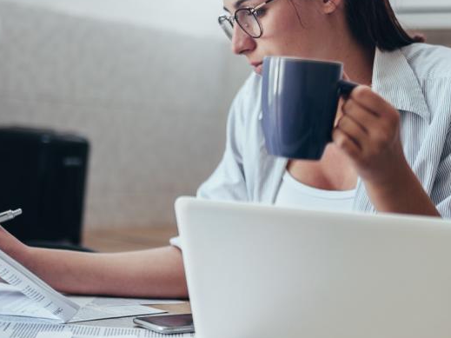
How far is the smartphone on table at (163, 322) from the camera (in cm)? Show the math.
Edge pixels: (133, 324), (193, 324)
Real size: about 6.8 cm
Apparent size = 193 - 133 = 60 px
Focal length: about 900 px
Distance = focal length * real size / apparent size = 900 * 6.8 / 60 = 102.0 cm
